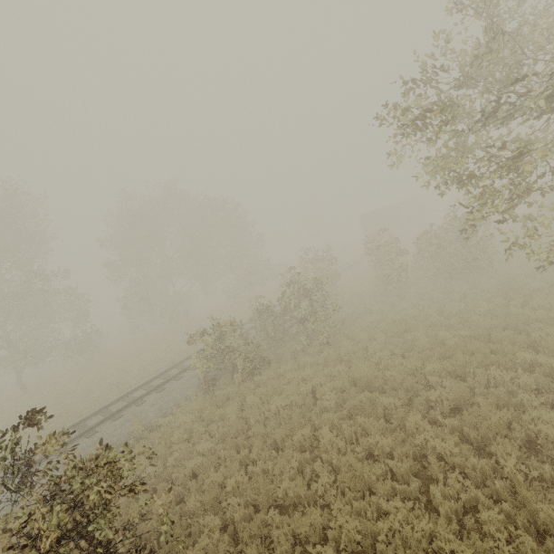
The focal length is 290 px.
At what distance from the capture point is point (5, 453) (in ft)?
11.5

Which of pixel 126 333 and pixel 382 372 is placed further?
pixel 126 333

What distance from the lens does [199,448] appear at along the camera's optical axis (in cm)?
902

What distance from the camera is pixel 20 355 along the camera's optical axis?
65.4 feet

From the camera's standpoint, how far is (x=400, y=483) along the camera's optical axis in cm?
627

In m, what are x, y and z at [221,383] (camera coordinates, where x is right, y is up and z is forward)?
(-2.60, -5.00, 13.55)

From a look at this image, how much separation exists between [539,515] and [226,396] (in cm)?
1038

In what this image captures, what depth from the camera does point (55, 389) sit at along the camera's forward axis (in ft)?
70.8

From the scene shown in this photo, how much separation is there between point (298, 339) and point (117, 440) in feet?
29.7

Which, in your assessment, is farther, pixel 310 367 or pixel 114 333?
pixel 114 333

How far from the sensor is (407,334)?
39.9 feet

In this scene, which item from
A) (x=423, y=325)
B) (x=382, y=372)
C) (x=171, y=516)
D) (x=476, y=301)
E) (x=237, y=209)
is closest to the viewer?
(x=171, y=516)

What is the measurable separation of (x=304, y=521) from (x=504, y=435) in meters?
4.93

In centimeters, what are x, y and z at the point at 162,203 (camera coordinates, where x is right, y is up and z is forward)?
(-1118, 718, 2856)

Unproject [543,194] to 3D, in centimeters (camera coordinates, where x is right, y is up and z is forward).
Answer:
(604, 187, 651)

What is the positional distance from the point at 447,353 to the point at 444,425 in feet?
11.7

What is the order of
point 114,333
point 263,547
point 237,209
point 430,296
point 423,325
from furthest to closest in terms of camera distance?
point 114,333 > point 237,209 > point 430,296 > point 423,325 > point 263,547

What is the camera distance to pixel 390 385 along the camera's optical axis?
9.39 meters

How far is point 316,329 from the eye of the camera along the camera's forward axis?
16.4 m

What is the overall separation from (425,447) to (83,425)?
1388 cm

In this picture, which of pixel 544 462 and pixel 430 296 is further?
pixel 430 296

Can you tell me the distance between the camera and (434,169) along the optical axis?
22.4 ft
